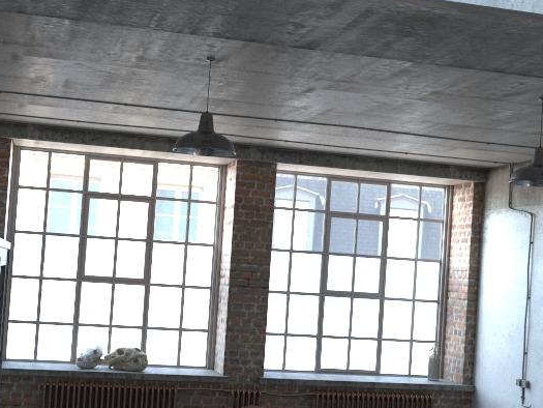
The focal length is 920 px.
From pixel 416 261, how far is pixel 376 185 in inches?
49.9

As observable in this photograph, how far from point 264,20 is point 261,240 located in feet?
26.1

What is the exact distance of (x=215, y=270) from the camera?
42.1ft

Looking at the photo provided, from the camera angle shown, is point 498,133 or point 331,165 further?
point 331,165

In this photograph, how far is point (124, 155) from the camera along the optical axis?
41.4 ft

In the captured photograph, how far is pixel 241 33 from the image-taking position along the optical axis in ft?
15.5

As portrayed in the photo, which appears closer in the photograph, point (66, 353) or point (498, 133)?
point (498, 133)

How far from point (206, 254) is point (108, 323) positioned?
5.46 ft

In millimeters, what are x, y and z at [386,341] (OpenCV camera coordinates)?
(1690, 2019, 13456)

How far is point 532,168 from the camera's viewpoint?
787cm

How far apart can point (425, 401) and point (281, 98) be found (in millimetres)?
5582

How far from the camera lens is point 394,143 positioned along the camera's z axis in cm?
1124

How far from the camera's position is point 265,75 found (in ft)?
25.8

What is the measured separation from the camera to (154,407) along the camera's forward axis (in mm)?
11748

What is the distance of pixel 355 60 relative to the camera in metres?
7.14

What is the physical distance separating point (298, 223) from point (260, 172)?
1265 mm

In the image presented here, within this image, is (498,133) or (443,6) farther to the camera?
(498,133)

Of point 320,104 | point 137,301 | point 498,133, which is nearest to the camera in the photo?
point 320,104

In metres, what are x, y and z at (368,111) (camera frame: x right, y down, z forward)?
(0.97, -0.92, 9.23)

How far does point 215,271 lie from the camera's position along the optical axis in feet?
42.1

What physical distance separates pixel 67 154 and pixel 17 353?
2760mm

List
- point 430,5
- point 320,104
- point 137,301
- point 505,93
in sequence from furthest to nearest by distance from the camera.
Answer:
1. point 137,301
2. point 320,104
3. point 505,93
4. point 430,5

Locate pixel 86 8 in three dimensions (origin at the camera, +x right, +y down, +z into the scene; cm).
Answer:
(-89, -93, 443)
